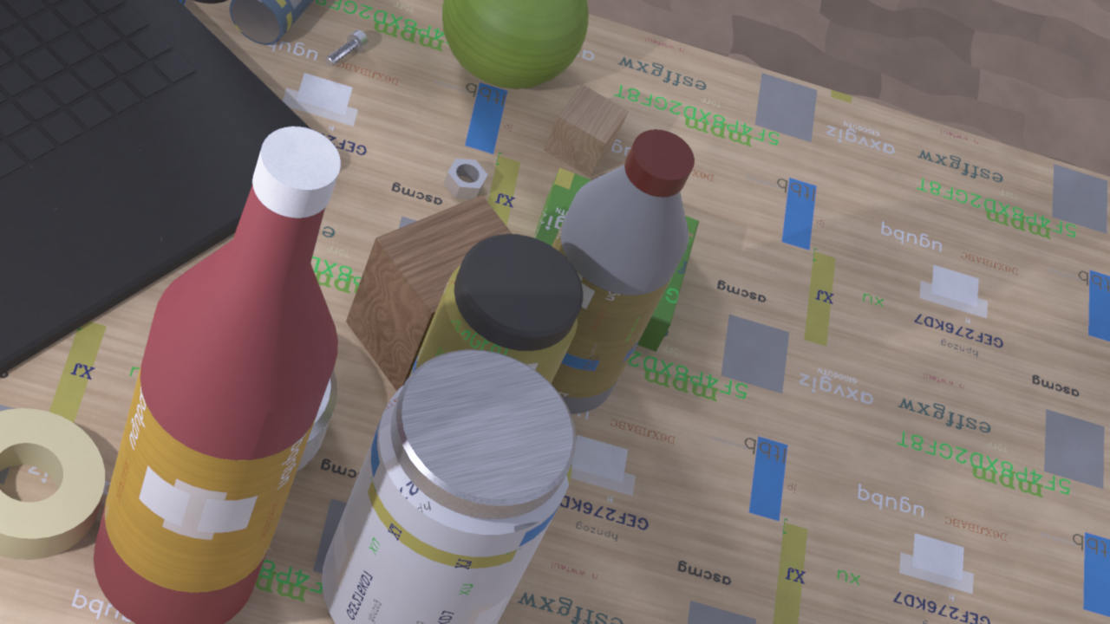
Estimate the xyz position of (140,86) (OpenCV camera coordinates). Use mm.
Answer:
(-216, -118, 1308)

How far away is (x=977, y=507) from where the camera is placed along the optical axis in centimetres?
131.3

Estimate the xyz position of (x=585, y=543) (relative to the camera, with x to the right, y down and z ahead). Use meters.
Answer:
(0.015, 0.114, 1.232)

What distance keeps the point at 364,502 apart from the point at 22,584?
6.55 inches

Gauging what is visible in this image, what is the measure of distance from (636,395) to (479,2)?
230 millimetres

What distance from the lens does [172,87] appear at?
1314 mm

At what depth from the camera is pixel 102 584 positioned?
1.141 metres

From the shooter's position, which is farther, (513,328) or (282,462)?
(513,328)

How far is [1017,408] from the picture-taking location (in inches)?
53.59

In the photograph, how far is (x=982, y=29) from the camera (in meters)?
2.498

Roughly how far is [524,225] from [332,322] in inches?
12.96

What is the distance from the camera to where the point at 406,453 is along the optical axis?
1.056 m

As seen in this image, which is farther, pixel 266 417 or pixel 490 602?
pixel 490 602

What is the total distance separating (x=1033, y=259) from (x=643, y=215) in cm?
35.1

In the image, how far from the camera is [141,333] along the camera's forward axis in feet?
4.046

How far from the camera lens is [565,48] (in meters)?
1.357

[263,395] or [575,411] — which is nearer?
[263,395]
